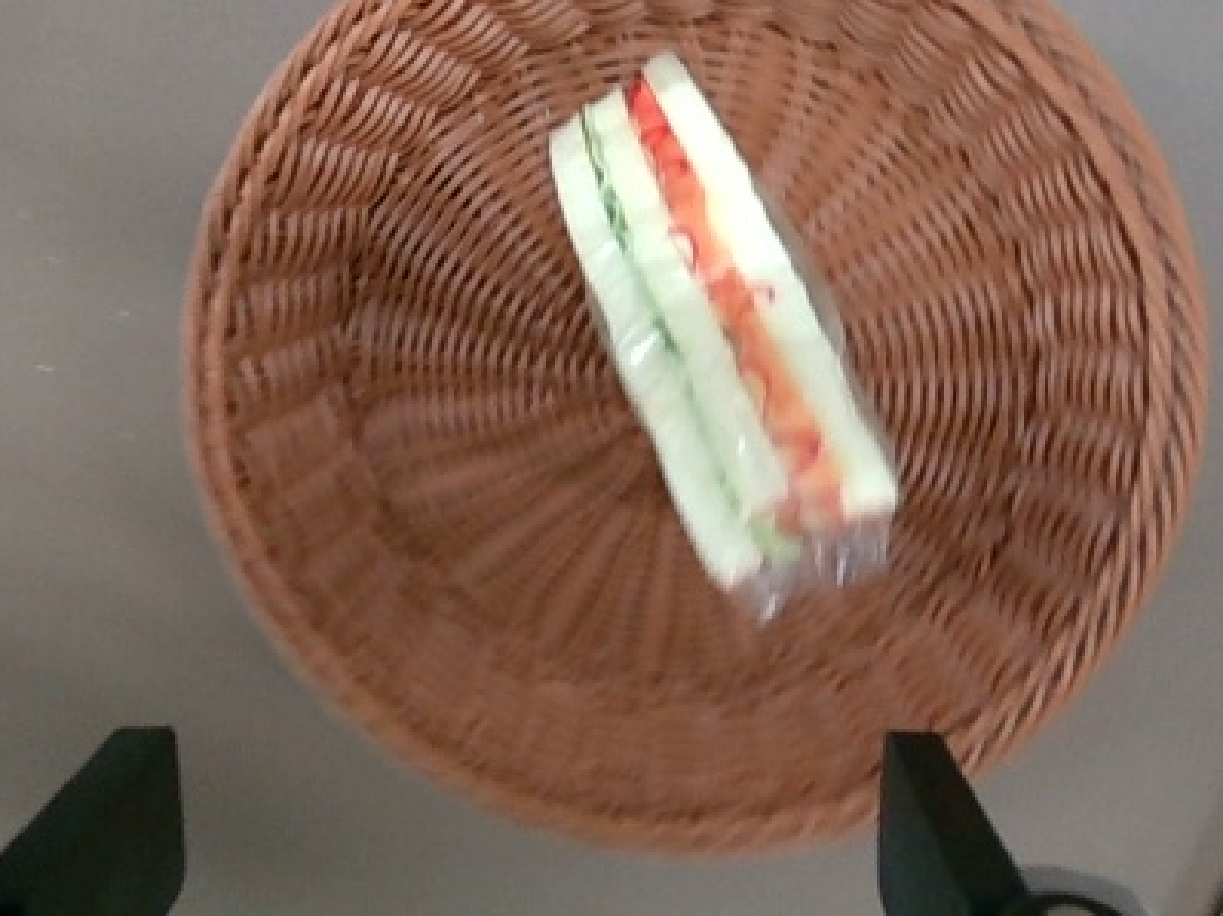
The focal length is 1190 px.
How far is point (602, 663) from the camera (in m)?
0.405
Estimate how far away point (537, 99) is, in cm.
36.5
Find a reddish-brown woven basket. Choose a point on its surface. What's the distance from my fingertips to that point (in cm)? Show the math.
Where the fingertips would meet: at (539, 748), depth ≈ 16.3 cm
Reddish-brown woven basket: at (424, 458), depth ≈ 39.5 cm
Ahead = object depth - fingertip depth = 39.5 - 16.3 = 23.2 cm
Right of the fingertips ≈ -5.5 cm
Down from the fingertips ≈ -2.3 cm
Total distance = sqrt(ahead^2 + right^2 + down^2) = sqrt(23.2^2 + (-5.5)^2 + (-2.3)^2) = 24.0 cm
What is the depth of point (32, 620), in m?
0.432
